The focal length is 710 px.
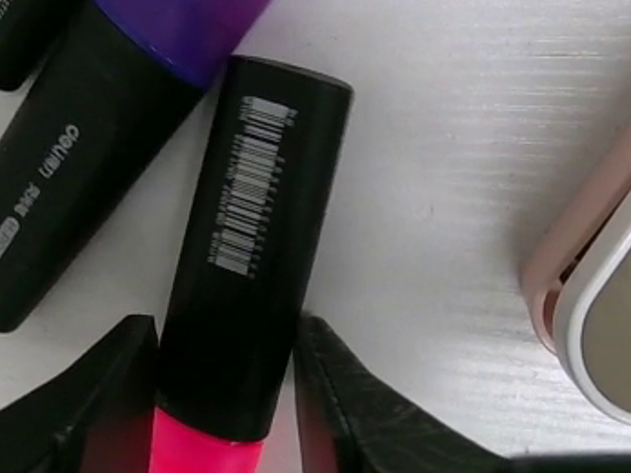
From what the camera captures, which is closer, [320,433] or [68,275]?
[320,433]

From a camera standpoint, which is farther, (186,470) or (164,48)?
(186,470)

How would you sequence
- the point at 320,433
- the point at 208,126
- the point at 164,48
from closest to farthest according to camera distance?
the point at 320,433 → the point at 164,48 → the point at 208,126

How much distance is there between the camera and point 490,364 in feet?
0.484

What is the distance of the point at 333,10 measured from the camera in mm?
130

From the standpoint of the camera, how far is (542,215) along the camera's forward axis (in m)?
0.137

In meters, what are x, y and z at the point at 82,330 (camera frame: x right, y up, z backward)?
(-0.053, -0.021, -0.157)

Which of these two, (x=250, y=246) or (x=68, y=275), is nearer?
(x=250, y=246)

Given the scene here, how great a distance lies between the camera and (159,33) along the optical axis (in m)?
0.119

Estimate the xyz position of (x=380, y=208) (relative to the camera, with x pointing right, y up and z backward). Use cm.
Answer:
(1.2, 0.5, -14.0)

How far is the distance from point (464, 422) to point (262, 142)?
0.074 m

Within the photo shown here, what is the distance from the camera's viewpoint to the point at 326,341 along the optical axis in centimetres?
12.5

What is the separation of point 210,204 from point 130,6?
37mm

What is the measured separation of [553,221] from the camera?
137 millimetres

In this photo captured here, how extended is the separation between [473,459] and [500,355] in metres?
0.075

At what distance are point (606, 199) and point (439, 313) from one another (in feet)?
0.131

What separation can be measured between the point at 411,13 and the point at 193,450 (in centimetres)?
9.3

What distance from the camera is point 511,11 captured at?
0.415ft

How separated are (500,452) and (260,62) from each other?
9.5 centimetres

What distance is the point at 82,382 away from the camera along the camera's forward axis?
0.331ft

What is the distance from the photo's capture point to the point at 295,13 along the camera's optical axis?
5.15 inches

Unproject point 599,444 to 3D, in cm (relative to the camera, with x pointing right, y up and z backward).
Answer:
(5.8, -4.3, -15.0)

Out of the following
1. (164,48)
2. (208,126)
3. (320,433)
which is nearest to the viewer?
(320,433)
